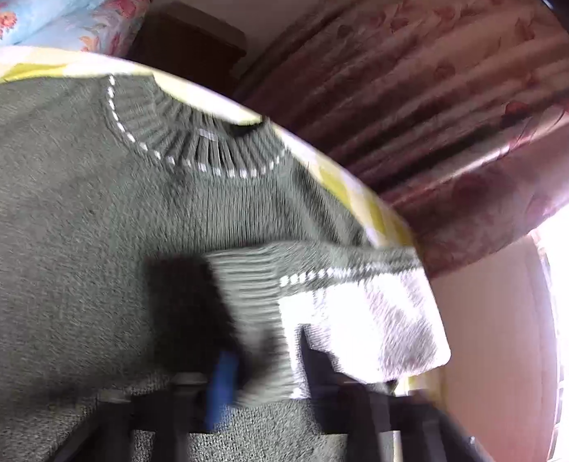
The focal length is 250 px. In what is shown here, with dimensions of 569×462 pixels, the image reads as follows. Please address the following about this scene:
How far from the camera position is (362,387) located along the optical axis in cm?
6.6

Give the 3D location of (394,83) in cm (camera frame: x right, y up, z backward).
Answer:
(29.7, 40.7, -55.1)

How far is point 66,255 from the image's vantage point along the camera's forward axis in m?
0.080

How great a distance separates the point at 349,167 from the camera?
0.578 metres

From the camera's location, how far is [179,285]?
11.9 cm

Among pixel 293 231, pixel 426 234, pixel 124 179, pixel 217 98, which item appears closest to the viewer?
pixel 124 179

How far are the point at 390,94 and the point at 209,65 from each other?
864 millimetres

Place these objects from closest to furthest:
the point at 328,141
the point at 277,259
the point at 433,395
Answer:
the point at 277,259, the point at 433,395, the point at 328,141

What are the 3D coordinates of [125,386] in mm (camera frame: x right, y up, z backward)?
(-68, -65, -76)

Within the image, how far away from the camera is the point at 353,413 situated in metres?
0.056

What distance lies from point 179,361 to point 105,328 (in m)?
0.039

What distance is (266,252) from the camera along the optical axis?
0.142 meters

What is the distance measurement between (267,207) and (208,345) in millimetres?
101

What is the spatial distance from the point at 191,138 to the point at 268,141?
63 mm

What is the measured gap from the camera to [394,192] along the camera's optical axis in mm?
474

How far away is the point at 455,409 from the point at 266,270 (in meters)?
0.553

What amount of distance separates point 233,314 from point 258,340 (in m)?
0.016

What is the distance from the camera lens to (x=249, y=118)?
0.775ft

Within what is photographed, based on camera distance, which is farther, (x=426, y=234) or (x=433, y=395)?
(x=426, y=234)

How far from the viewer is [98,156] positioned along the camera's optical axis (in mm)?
106

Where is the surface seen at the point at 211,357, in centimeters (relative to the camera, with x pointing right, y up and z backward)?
(-3.7, -6.4, -11.3)

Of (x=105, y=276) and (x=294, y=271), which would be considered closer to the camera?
(x=105, y=276)

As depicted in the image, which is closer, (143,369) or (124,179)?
(143,369)
